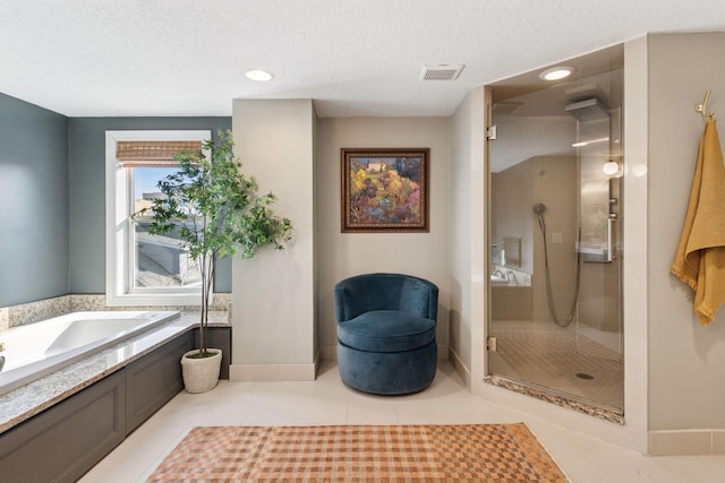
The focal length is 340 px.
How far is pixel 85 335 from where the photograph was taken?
2.80 meters

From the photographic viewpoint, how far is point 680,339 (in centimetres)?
184

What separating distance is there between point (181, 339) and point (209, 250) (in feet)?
2.45

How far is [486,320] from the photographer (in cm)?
255

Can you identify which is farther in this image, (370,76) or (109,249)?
(109,249)

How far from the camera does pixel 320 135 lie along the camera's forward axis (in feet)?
10.7

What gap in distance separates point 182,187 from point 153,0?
1255mm

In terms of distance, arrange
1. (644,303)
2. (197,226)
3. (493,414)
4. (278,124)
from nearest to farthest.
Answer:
(644,303)
(493,414)
(278,124)
(197,226)

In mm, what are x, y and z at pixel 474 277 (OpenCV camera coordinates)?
(841, 273, 2586)

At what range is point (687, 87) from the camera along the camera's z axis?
183 centimetres

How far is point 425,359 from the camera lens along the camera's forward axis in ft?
8.36

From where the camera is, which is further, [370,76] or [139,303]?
[139,303]

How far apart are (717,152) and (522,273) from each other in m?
1.31

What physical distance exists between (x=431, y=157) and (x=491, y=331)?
1.68 m

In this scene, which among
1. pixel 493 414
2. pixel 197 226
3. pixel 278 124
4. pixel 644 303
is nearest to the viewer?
pixel 644 303

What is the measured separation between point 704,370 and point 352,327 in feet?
6.74

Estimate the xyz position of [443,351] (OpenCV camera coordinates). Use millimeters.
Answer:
(781, 1060, 3311)

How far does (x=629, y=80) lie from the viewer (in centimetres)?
191

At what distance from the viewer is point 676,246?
185 centimetres

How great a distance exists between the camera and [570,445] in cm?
194

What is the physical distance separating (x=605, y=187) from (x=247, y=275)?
106 inches

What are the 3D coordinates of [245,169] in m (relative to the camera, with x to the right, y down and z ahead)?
(-0.95, -0.58, 2.77)

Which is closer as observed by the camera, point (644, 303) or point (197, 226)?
point (644, 303)
